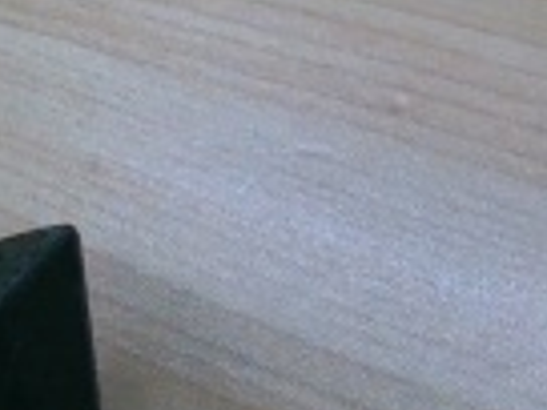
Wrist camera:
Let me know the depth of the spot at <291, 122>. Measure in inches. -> 4.7 inches
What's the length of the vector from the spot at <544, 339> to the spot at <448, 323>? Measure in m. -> 0.012 meters
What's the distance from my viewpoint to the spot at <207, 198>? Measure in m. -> 0.114 meters
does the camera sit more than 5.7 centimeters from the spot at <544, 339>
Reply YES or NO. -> YES
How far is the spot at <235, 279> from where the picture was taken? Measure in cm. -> 10.8 centimeters
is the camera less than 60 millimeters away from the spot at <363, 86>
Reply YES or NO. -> NO
